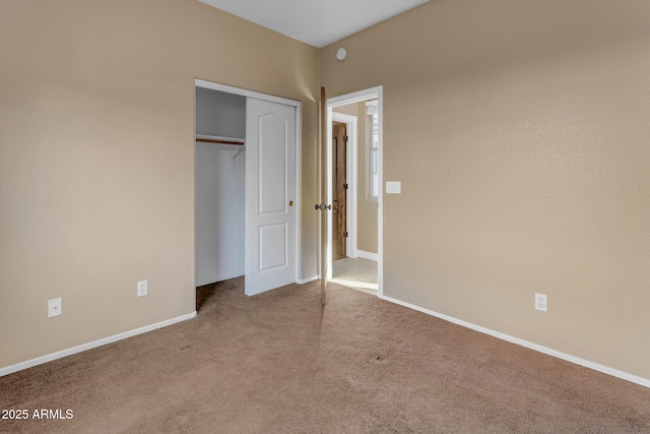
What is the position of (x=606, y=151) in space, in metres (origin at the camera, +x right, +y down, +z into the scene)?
(1.78, -0.41, 2.14)

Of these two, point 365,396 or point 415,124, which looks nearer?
point 365,396

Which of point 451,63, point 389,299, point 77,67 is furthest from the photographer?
point 389,299

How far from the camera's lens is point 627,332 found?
6.93 ft

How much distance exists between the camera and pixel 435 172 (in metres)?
3.00

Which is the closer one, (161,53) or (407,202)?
(161,53)

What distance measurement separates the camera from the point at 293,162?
3879mm

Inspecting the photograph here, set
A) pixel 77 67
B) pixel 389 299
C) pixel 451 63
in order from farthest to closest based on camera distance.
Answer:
pixel 389 299 → pixel 451 63 → pixel 77 67

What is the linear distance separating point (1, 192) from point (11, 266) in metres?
0.47

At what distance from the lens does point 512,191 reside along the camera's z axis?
255cm

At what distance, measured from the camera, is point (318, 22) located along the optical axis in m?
3.39

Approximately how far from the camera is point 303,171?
395 centimetres

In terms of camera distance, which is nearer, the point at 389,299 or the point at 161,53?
the point at 161,53

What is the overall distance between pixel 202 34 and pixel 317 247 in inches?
99.2

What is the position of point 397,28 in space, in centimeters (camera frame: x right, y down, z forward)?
(69, -180, 323)

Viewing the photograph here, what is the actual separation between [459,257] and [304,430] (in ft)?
6.21

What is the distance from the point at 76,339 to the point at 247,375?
1.33 metres

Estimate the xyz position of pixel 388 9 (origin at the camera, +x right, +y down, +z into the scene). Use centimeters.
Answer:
(59, -192, 313)

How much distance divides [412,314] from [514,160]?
157 cm

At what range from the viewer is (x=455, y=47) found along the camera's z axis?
2.82 metres

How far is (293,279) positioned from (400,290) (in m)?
1.31

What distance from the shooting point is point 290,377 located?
209 centimetres

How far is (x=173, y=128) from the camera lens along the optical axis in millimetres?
2830
